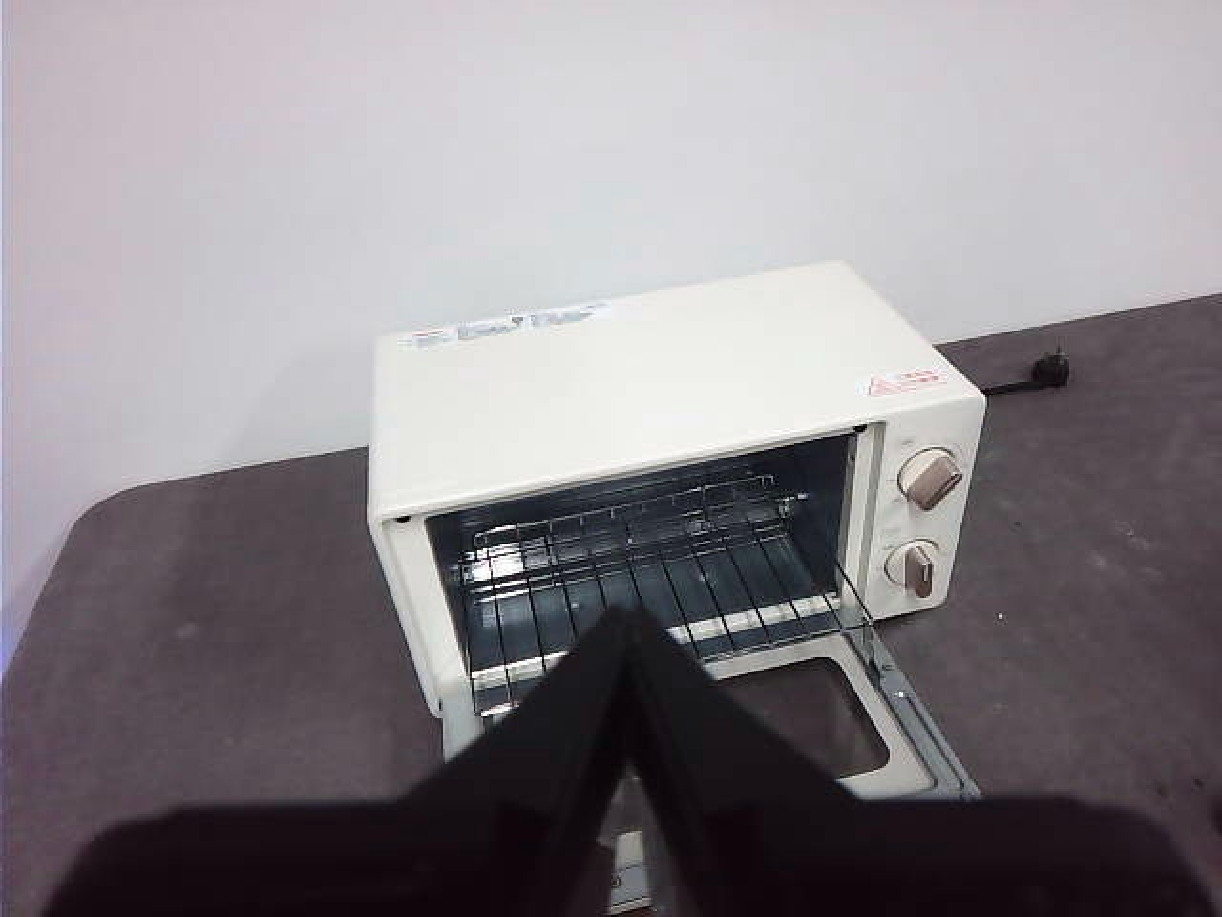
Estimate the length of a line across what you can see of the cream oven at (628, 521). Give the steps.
Real span ~ 36.8 cm
Edges: (369, 514), (959, 532)
Apparent span = sqrt((959 - 369)**2 + (532 - 514)**2) = 590 px
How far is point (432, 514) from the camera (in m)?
0.464
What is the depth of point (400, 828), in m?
0.055
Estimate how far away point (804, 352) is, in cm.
55.4
